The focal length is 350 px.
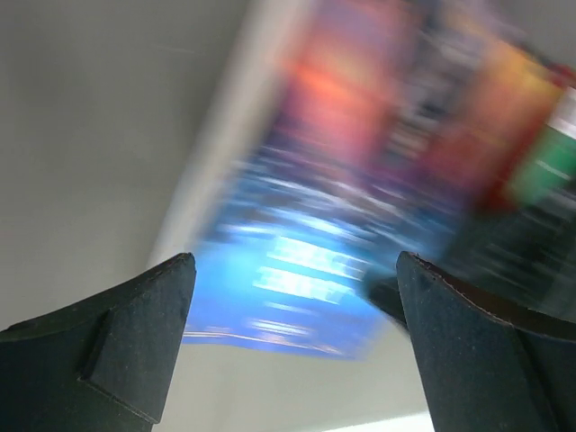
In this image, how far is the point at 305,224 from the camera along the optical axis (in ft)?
0.66

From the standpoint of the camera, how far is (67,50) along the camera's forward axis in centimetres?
13.9

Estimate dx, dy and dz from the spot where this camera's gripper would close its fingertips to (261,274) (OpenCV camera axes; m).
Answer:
(-0.019, 0.015, 0.059)

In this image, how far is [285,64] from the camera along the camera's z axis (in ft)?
0.53

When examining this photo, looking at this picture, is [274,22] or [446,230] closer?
[274,22]

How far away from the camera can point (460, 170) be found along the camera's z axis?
20.9 centimetres

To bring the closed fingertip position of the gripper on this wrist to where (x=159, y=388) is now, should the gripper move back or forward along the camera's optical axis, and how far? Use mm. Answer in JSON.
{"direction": "back", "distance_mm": 37}

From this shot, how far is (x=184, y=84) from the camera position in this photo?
0.15 m

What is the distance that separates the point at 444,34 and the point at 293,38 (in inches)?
3.08

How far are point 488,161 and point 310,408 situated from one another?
0.773 ft

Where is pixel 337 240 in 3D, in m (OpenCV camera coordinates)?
(0.027, 0.014, 0.210)

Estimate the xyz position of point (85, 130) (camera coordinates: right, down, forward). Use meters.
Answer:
(-0.092, -0.038, 0.154)

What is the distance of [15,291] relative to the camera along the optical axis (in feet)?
0.59

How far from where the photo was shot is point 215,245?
0.633 feet

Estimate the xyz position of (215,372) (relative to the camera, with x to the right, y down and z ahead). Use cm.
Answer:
(-5.4, 10.9, 24.5)

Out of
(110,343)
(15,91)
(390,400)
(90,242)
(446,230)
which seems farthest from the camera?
(390,400)

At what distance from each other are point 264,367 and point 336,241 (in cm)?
11.5

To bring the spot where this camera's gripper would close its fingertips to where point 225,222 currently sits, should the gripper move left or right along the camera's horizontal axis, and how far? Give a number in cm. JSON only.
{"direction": "left", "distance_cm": 3.7}

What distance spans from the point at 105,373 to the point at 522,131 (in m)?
0.23

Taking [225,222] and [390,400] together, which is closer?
[225,222]

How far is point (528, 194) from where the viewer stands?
217 millimetres

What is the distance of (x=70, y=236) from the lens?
0.571 feet

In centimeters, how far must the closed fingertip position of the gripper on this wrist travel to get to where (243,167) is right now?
6.0

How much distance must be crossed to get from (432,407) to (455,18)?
6.87 inches

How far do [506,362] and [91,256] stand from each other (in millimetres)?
186

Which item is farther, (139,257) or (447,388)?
(139,257)

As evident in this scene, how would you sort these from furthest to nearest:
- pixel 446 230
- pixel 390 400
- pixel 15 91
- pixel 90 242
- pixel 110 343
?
pixel 390 400, pixel 446 230, pixel 90 242, pixel 15 91, pixel 110 343
